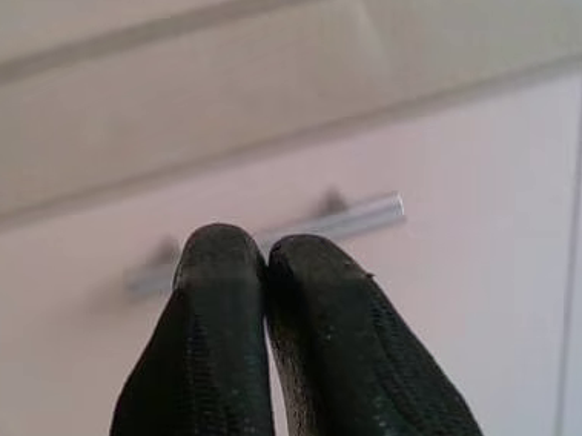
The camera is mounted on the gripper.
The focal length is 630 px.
1. I need to know: is pixel (307,257) nearer the camera than pixel (424,62) is? Yes or no?
Yes.
2. Find the depth of pixel (409,36). Report lengths in meters. Reply in plain English.
The camera is separated from pixel (409,36) by 0.293 m.
3. Distance from camera to pixel (120,422): does it exceed 0.1 m? Yes or no?
No.
4. Camera-to-pixel (189,17) range? Report lengths in meters. Reply in plain English.
The range from the camera to pixel (189,17) is 0.258 m.
5. What is the depth value of pixel (181,57)? Report lengths in meters. Reply in plain English.
Seen from the camera, pixel (181,57) lies at a depth of 0.267 m.
6. What's the distance from my viewpoint to pixel (95,36)? Report lengths in meters. Reply in plain English.
Pixel (95,36) lies at roughly 0.252 m from the camera.
